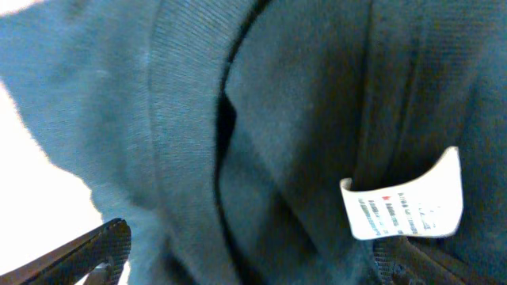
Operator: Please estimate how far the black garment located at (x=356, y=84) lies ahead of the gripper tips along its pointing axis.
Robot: about 0.013 metres
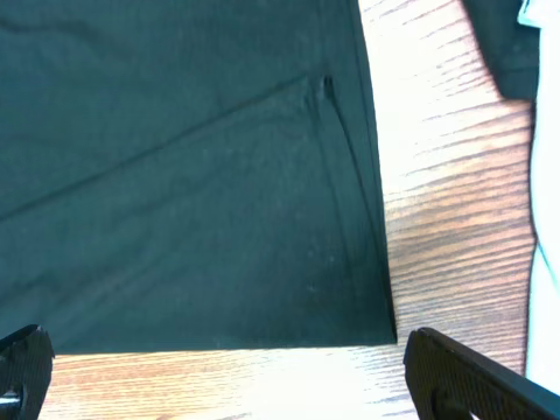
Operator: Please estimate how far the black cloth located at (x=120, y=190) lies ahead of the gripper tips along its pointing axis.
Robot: about 0.202 metres
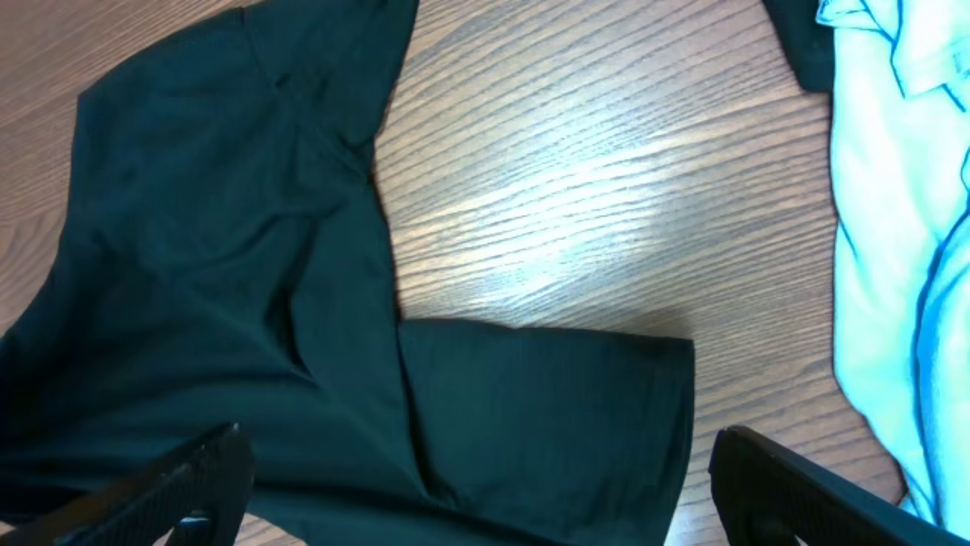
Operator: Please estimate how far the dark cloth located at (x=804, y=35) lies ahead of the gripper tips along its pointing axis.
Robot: about 0.248 metres
